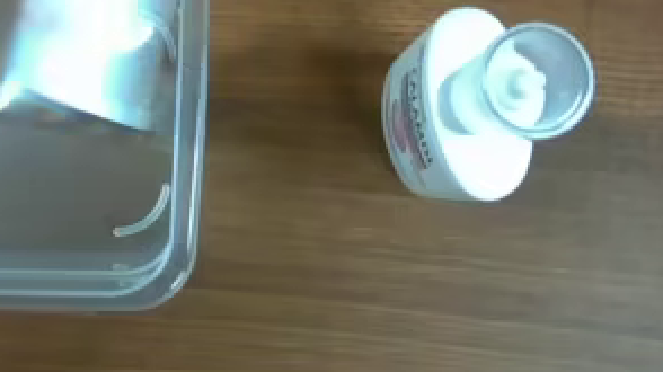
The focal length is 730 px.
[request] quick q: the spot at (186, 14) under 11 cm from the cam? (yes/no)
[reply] No.
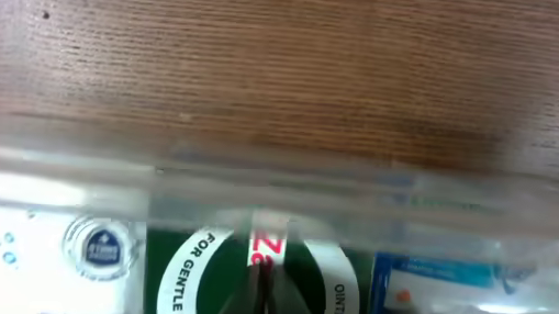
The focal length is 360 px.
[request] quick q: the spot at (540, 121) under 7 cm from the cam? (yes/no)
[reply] No.
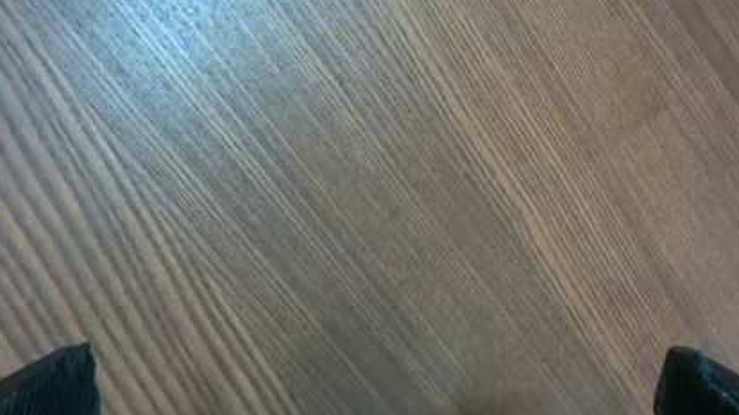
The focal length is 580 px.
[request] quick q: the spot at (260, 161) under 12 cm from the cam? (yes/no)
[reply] No.
